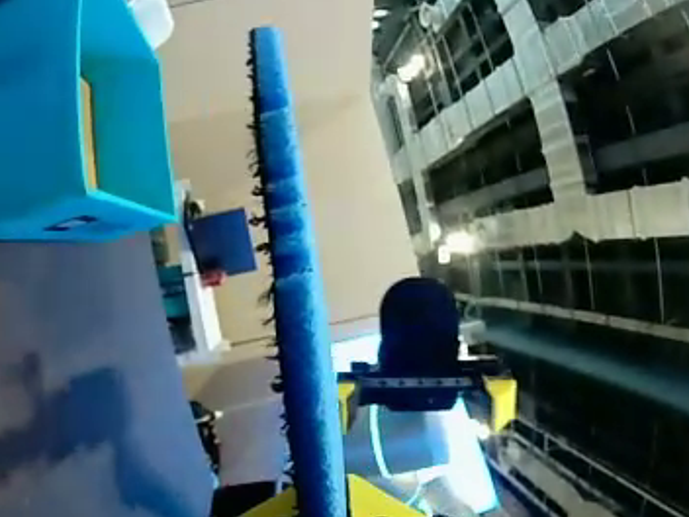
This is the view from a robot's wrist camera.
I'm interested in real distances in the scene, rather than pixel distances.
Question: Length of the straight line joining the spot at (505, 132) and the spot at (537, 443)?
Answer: About 4.47 metres

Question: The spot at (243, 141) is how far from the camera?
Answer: About 2.52 metres

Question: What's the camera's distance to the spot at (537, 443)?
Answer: About 5.20 metres

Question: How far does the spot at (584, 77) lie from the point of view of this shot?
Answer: About 3.81 metres

